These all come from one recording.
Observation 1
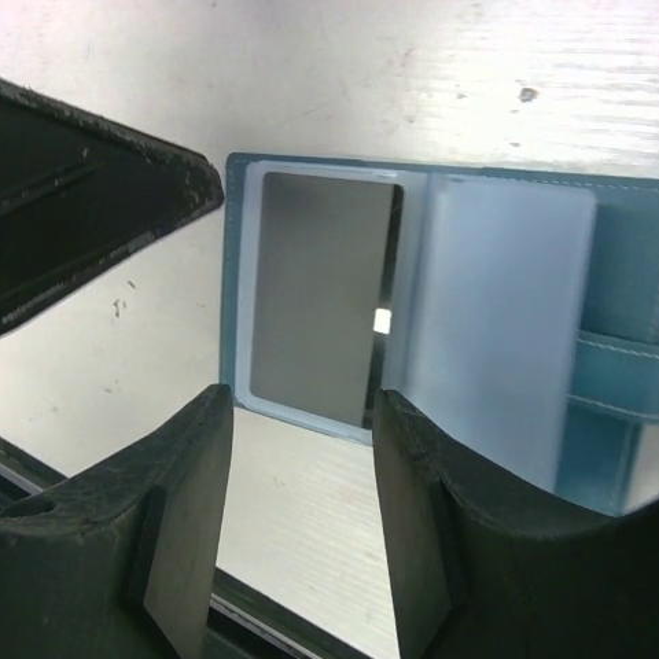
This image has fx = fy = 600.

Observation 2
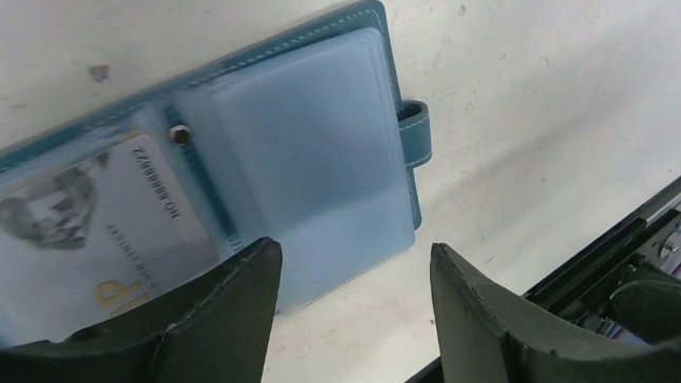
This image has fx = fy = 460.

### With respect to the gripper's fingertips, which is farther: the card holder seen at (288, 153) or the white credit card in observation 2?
the white credit card

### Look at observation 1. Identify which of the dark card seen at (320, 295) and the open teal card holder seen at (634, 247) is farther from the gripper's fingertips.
the open teal card holder

